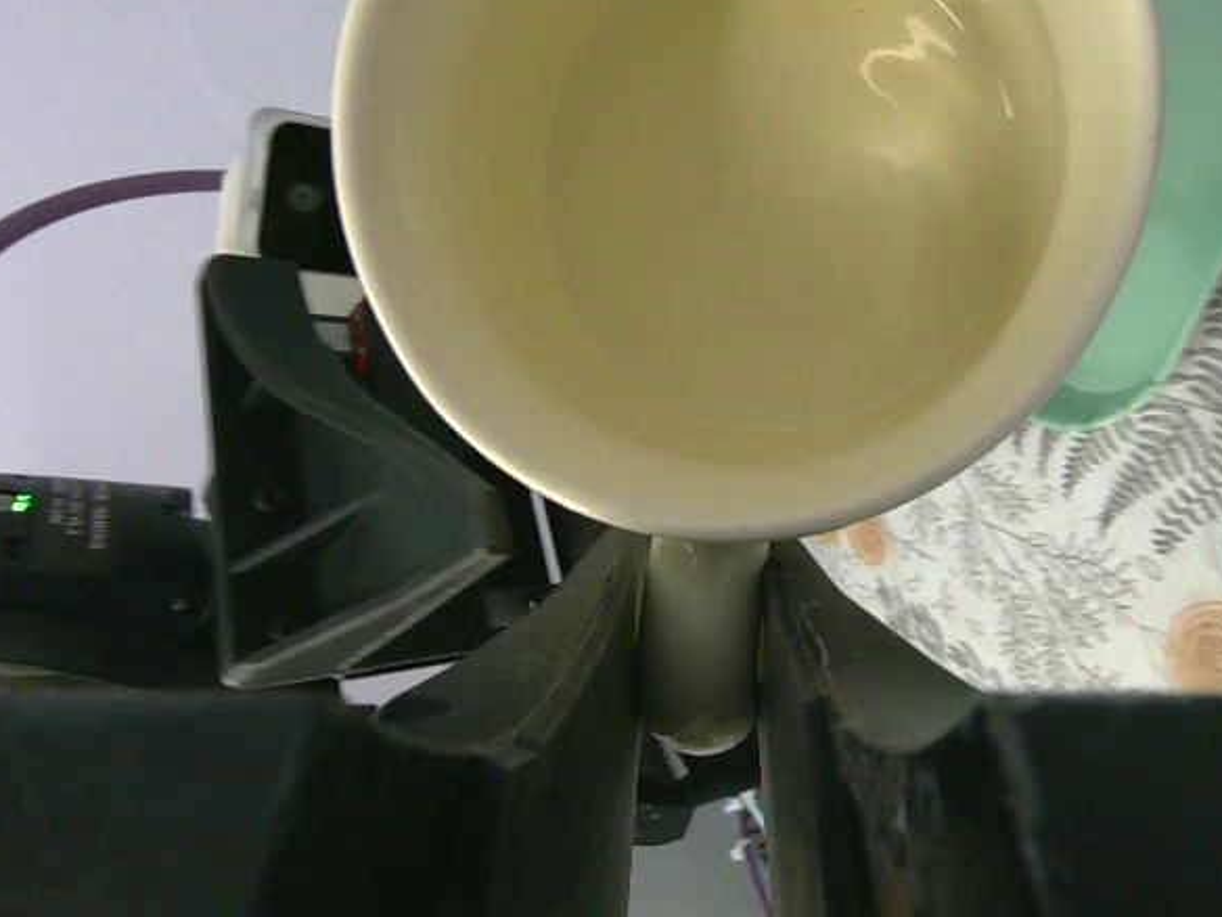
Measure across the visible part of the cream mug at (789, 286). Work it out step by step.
Actual size ≈ 8.6 cm
Edge pixels: (365, 286), (1116, 286)
Size in pixels = 1116 - 365 = 751 px
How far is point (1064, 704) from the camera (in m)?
0.034
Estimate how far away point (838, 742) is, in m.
0.064
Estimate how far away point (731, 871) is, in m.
0.582
